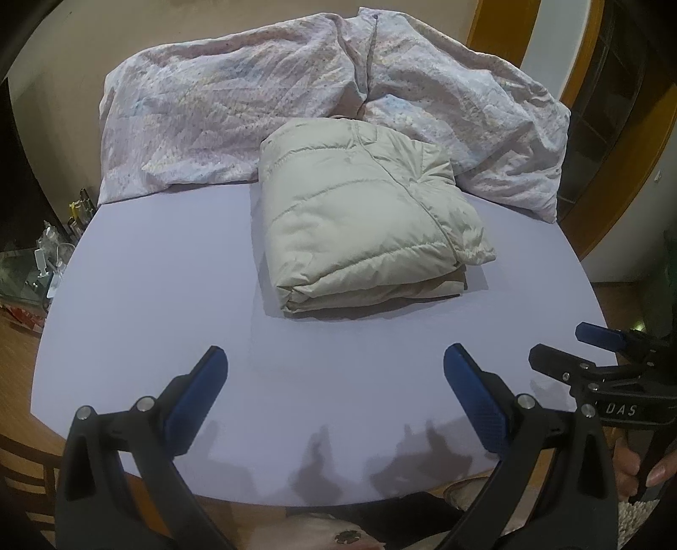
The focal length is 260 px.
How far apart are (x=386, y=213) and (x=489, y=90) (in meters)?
0.42

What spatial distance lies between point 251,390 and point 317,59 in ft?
1.73

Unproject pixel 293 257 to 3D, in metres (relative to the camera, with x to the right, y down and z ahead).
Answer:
(-0.047, -0.020, 0.273)

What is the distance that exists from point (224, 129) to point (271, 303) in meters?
0.33

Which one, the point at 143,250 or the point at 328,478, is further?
the point at 143,250

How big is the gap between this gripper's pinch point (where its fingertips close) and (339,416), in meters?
0.17

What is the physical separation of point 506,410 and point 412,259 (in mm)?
216

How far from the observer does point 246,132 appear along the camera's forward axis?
39.4cm

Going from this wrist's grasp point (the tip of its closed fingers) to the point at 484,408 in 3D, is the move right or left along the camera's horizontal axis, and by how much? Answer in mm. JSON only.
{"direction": "right", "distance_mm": 52}

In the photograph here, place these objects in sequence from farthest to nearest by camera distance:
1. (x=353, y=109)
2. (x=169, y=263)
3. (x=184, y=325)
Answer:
(x=353, y=109), (x=169, y=263), (x=184, y=325)

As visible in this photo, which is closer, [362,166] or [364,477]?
[364,477]

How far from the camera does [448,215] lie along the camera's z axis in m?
0.29

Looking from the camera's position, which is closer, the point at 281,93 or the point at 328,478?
the point at 328,478

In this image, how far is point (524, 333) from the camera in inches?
13.24

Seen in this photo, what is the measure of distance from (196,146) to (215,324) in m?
0.34

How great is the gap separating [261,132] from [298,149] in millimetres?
140

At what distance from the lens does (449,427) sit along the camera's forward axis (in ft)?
0.82

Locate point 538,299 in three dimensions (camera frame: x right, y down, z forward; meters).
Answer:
(0.382, 0.045, 0.382)

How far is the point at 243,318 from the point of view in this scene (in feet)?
0.99

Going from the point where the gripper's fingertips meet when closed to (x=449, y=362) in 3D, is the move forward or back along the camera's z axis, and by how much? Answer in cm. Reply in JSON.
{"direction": "back", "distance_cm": 2.7}

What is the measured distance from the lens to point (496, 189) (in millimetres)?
494

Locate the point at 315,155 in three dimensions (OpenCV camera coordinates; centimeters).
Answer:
(-2.8, -16.0, 31.8)

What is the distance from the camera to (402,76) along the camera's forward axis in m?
0.37

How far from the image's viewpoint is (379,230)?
10.25 inches

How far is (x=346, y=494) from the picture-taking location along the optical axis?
19.9 cm

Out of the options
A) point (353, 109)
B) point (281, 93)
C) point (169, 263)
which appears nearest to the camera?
point (169, 263)

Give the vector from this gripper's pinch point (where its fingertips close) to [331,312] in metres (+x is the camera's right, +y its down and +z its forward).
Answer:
(-0.006, 0.011, 0.191)
